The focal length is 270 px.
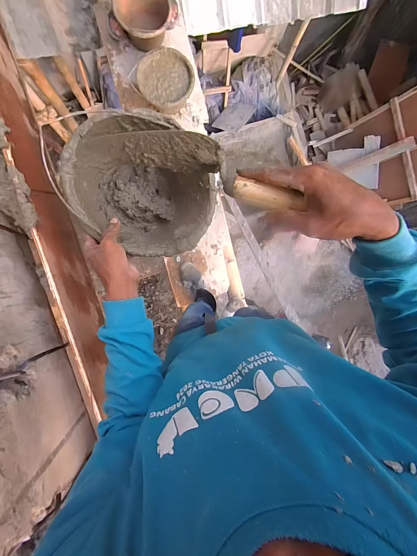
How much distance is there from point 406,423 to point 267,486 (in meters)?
0.12

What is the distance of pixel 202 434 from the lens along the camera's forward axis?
0.25m

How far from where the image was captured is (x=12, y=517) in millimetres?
351

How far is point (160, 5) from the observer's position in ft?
3.71

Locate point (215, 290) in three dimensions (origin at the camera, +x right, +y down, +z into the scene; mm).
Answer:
(36, 65, 1386)

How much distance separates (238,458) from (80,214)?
38.8cm

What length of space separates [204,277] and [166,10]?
113.7cm

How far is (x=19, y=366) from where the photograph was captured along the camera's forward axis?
0.45 meters

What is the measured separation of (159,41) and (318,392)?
1.55 meters

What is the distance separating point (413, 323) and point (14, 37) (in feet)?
7.50

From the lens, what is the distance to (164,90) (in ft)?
3.82

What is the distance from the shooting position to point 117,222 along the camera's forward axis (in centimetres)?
44.7

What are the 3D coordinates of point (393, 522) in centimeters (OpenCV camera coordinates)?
(10.2, 13.5, 15.1)

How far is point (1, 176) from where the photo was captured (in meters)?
0.48

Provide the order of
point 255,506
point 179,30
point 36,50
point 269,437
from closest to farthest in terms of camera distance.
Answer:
point 255,506
point 269,437
point 179,30
point 36,50

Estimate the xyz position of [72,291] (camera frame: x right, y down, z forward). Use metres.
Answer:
(-0.252, 0.026, 0.509)

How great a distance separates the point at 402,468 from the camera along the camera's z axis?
0.18m

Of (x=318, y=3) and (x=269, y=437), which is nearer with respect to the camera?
(x=269, y=437)

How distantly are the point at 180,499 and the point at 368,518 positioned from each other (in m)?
0.12

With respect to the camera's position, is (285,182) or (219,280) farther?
(219,280)

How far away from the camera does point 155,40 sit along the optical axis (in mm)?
1246

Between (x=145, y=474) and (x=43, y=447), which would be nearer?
(x=145, y=474)

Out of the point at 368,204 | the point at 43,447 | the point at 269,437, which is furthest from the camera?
the point at 43,447
